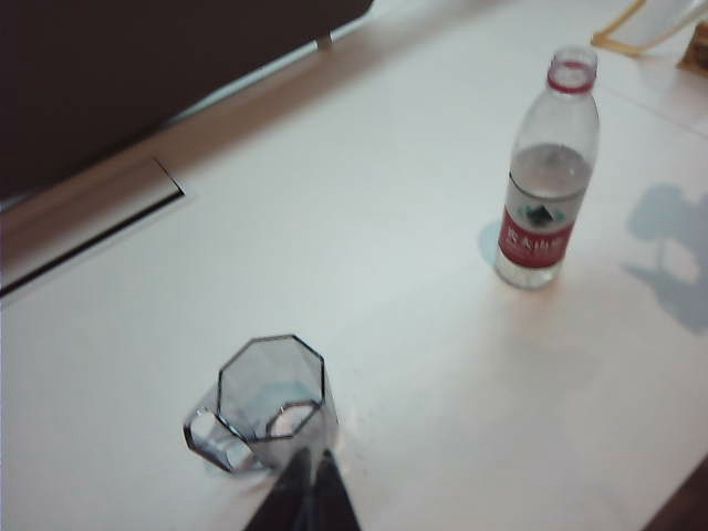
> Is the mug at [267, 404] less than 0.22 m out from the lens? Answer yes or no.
No
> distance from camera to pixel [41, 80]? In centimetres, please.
It's about 57.9 cm away.
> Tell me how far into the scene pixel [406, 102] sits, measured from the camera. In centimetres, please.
I'd estimate 71.0 cm.
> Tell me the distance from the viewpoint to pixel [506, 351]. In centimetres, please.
Maybe 46.9 cm.
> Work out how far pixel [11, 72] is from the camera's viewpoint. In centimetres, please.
Estimated at 55.5 cm.
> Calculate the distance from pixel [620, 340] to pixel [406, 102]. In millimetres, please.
Close to 426 mm.
